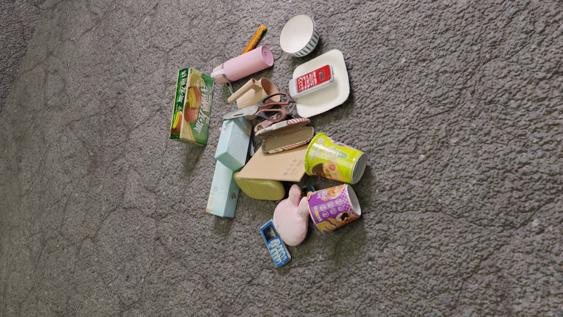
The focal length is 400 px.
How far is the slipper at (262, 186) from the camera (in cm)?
112.4
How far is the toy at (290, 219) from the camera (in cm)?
103.2
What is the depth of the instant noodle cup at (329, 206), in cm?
95.8
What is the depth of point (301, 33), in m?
1.105
